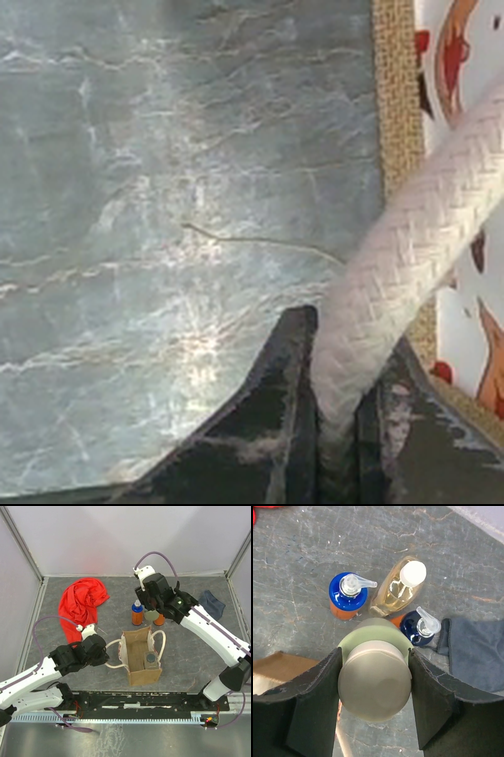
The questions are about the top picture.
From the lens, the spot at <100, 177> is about twenty-seven centimetres away.
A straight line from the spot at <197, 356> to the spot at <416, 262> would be twenty centimetres long.
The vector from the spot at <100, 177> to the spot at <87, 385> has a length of six centimetres.
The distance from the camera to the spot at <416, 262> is eleven centimetres.
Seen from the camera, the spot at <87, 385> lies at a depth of twenty-nine centimetres.
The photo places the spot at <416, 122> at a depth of twenty-eight centimetres.
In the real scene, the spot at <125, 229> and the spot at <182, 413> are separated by six centimetres, point to point.
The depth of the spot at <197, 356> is thirty centimetres.
